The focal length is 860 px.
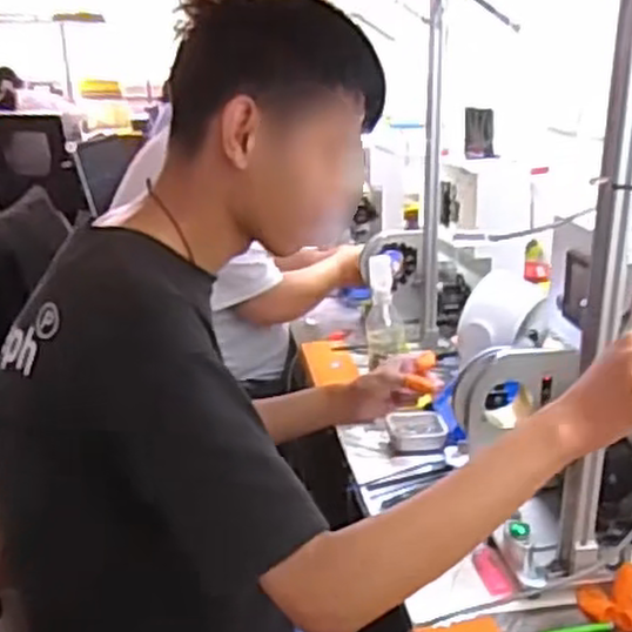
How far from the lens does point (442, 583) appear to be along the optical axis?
901mm

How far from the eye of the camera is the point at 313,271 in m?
1.751

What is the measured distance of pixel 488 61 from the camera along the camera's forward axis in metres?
2.089

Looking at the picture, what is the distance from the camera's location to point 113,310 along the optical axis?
2.544ft

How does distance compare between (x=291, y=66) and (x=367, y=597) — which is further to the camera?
(x=291, y=66)

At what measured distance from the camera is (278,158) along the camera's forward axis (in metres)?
0.868

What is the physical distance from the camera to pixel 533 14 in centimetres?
200.8

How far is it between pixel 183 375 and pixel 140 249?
5.09 inches

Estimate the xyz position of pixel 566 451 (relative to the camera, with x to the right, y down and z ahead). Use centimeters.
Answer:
(20.1, 10.8, 66.9)

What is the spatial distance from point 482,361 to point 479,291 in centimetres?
35.0

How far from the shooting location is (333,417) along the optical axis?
45.68 inches

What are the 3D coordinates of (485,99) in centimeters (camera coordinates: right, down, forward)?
(40.7, -50.9, 209.9)

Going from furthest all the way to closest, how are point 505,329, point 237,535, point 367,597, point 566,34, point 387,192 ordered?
point 387,192 > point 566,34 > point 505,329 > point 237,535 > point 367,597

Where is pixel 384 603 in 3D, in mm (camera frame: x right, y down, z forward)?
(57, 238, 688)

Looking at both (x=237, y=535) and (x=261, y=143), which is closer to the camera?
(x=237, y=535)

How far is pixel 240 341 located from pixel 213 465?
35.99 inches

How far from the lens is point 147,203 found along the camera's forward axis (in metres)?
0.902

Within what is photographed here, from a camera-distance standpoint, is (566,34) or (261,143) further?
(566,34)

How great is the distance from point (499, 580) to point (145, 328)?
1.484 ft

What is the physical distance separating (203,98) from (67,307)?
23.8 centimetres

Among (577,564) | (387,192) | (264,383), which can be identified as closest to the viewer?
(577,564)

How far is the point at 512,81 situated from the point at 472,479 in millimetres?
1552

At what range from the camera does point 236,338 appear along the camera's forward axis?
1.651m
